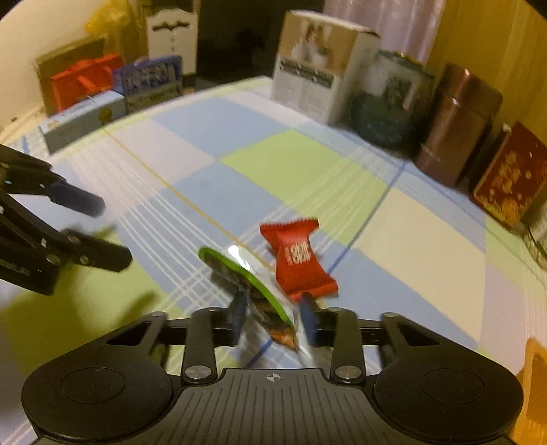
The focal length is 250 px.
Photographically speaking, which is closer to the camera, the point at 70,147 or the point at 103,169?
the point at 103,169

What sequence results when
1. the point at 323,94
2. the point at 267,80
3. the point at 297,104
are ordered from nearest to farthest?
the point at 323,94 → the point at 297,104 → the point at 267,80

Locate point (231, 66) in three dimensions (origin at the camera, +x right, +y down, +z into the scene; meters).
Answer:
(-0.121, -0.520, 0.651)

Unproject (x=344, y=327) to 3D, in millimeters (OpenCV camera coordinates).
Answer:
(24, 30, 80)

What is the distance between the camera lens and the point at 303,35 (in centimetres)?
32.1

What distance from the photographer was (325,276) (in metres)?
0.18

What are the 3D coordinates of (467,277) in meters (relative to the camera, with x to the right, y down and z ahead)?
(0.220, 0.045, 0.224)

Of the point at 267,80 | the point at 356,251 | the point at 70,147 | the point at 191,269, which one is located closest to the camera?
the point at 191,269

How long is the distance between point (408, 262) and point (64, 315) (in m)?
0.30

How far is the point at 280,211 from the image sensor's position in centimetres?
24.5

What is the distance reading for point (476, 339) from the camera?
17.2 centimetres

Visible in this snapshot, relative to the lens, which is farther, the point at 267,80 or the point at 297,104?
the point at 267,80

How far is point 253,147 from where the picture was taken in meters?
0.31

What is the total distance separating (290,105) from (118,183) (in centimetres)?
32.6

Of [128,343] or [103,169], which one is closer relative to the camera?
[128,343]

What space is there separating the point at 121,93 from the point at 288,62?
54.7 cm

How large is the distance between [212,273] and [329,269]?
0.311ft

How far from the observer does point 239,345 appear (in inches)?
6.11

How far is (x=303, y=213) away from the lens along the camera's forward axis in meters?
0.25

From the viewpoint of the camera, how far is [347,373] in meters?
0.06

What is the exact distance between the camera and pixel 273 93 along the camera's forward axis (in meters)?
0.43

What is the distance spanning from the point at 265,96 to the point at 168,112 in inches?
7.68

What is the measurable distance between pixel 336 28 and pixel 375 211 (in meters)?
0.29
